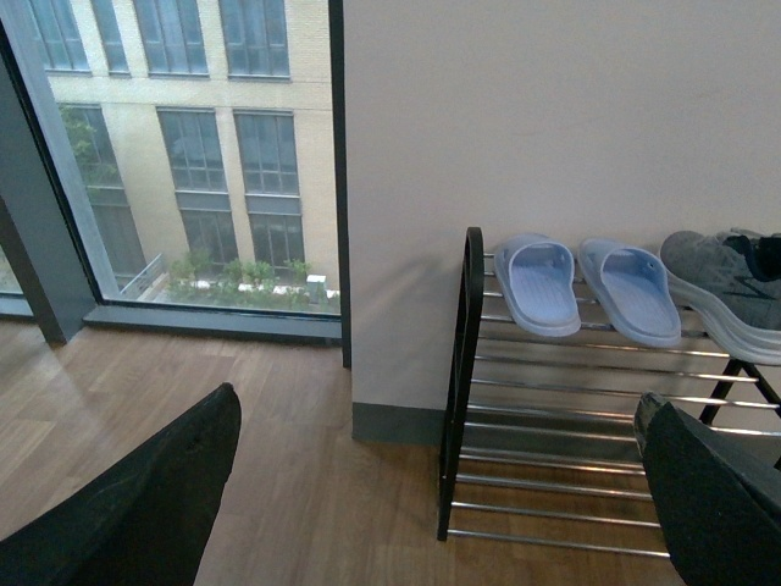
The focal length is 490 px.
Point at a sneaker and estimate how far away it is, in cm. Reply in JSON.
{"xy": [738, 305], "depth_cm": 56.2}
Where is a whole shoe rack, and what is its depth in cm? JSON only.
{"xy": [541, 466], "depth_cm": 93.4}
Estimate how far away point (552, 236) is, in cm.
70.8
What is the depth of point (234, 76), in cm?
108.7
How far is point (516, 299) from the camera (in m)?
0.594
